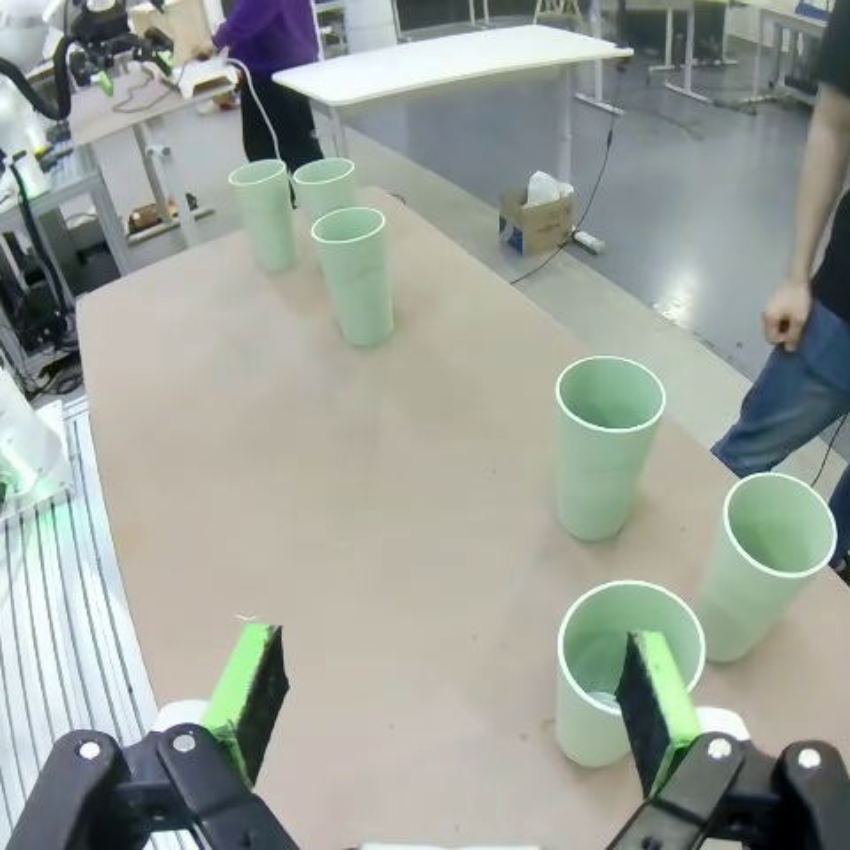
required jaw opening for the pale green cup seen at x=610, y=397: 7.5 centimeters
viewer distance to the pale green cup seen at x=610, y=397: 52.5 centimeters
